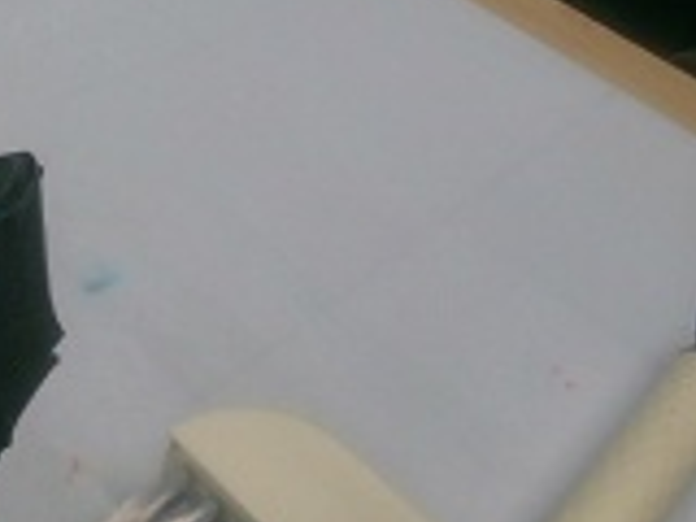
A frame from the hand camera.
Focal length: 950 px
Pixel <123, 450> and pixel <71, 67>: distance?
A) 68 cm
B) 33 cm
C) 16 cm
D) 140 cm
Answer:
C)
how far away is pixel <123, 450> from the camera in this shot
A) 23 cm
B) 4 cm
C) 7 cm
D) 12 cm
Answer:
A)
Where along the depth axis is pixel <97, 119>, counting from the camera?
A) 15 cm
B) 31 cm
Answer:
B)
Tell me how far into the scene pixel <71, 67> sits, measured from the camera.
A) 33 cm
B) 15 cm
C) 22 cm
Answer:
A)
